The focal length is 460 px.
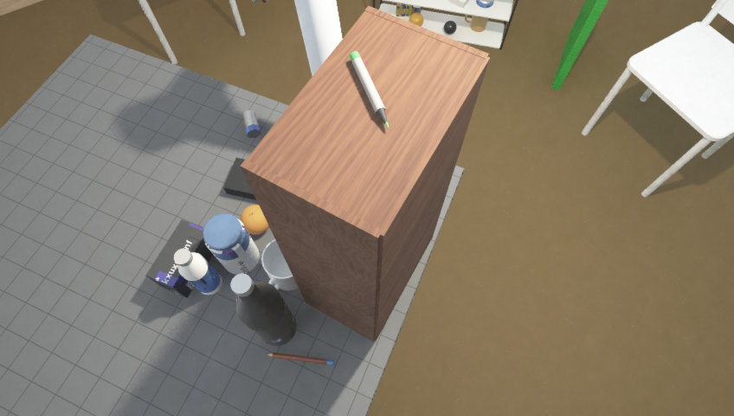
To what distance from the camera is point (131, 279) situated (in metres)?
0.985

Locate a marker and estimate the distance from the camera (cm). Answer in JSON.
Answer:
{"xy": [369, 87], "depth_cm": 50.3}

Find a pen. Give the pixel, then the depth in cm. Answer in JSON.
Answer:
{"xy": [301, 358], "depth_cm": 90.3}

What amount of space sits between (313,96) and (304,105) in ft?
0.051

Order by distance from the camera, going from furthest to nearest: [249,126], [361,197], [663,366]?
[663,366] → [249,126] → [361,197]

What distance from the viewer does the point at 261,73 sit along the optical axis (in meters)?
2.345

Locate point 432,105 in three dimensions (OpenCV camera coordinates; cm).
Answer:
(7.1, -11.2, 50.5)

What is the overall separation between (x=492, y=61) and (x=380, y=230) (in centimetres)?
217.5

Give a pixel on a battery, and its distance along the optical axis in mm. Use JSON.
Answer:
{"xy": [251, 124], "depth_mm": 1120}

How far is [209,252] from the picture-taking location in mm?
986

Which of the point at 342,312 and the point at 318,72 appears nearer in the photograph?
the point at 318,72

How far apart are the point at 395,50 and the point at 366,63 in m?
0.039

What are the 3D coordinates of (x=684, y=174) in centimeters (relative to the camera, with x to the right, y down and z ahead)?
(142.1, -14.9, 207.5)

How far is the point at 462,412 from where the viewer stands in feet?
5.416

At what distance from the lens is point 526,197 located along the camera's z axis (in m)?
2.028

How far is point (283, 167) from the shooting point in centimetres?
47.1

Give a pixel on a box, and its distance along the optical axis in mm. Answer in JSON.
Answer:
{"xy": [166, 264], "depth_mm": 914}

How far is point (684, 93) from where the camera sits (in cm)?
169.6

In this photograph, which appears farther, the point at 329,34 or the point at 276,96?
the point at 276,96

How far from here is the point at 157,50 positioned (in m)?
2.415

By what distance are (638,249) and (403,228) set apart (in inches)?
69.33
